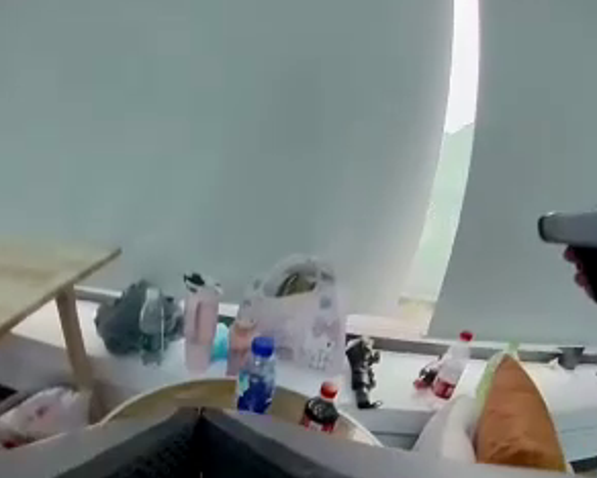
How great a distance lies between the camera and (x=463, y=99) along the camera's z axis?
87.5 cm

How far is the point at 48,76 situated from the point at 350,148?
3.187ft

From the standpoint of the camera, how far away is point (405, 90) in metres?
0.859

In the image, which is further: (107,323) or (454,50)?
(454,50)

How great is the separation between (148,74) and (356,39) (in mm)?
593

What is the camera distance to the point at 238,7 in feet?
2.462

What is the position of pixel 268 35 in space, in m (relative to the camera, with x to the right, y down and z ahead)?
(-0.051, -0.559, 0.781)

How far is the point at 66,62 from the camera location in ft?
2.338

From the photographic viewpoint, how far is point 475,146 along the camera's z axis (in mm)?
900

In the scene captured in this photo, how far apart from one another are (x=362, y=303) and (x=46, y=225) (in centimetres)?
111.5

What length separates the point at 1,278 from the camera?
358mm

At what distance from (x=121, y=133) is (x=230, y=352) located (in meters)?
0.715

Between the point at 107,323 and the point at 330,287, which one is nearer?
the point at 107,323

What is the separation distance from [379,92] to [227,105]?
0.419 m

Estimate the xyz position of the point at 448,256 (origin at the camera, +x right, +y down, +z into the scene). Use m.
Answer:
(0.462, 0.049, 0.968)

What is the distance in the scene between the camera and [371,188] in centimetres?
92.1

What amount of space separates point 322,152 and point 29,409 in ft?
3.513

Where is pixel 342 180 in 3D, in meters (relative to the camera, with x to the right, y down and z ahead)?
(0.127, -0.164, 0.907)

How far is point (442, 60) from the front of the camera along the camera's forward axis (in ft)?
2.771

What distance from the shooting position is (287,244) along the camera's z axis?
0.937m

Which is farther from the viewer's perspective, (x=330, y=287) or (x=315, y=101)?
(x=330, y=287)
